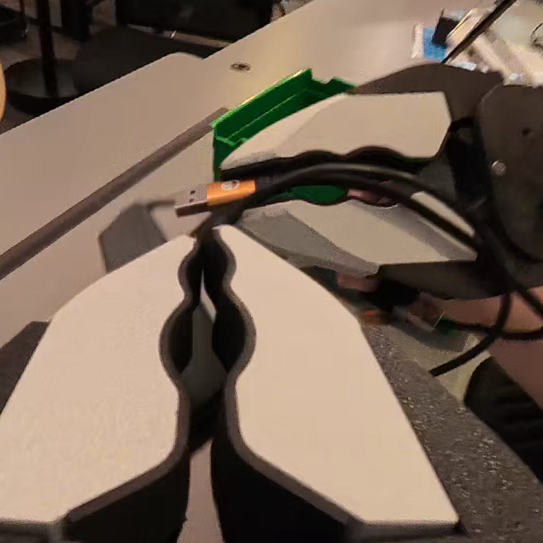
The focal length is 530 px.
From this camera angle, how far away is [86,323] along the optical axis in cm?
9.2

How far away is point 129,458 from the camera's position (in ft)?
0.226

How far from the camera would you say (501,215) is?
0.680ft

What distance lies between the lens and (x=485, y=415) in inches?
16.50

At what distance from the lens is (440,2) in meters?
1.478

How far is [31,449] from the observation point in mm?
68

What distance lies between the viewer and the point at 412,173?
215 mm
